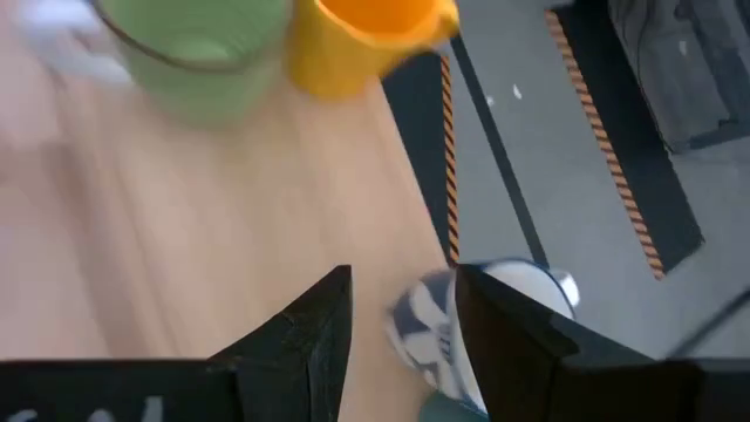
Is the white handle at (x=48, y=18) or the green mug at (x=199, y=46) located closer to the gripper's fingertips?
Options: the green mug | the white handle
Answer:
the green mug
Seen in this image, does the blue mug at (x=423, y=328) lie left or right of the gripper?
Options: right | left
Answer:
right
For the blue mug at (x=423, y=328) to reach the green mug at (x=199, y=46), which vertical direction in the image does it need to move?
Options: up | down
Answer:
up
